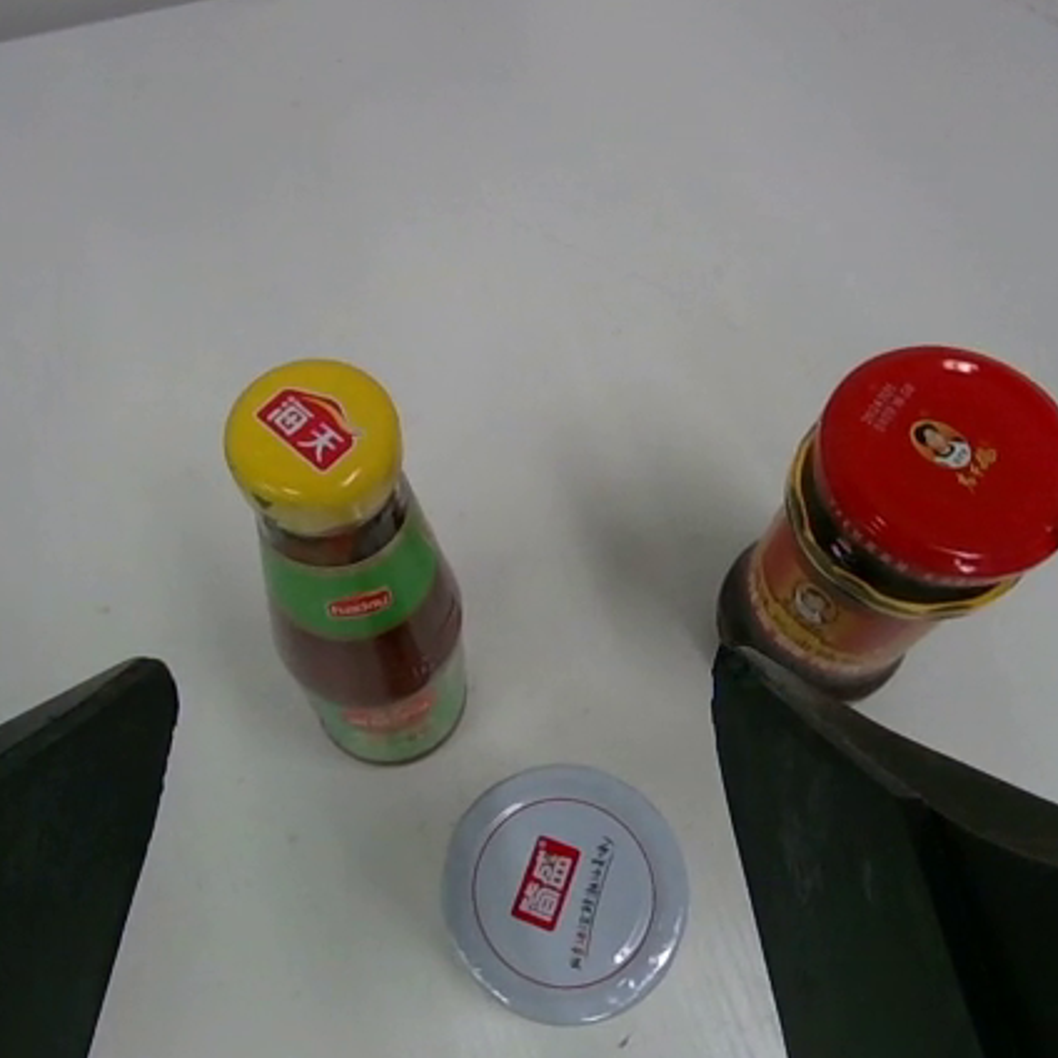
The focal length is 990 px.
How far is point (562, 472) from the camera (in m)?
0.392
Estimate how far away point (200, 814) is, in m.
0.338
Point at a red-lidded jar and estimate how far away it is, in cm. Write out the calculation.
Position in the image: (939, 467)
Edges: (793, 463), (1011, 585)
Apparent span = sqrt((1011 - 793)**2 + (585 - 463)**2) = 250 px
Physical span ~ 6.1 cm
Distance from the camera = focal length * physical span / apparent span = 990 * 6.1 / 250 = 24.2 cm
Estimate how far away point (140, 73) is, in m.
0.489
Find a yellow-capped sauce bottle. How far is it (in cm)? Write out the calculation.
Position in the image: (363, 592)
Edges: (269, 589), (432, 534)
Apparent span = sqrt((432 - 269)**2 + (589 - 534)**2) = 172 px
Physical span ~ 3.9 cm
Distance from the camera = focal length * physical span / apparent span = 990 * 3.9 / 172 = 22.4 cm
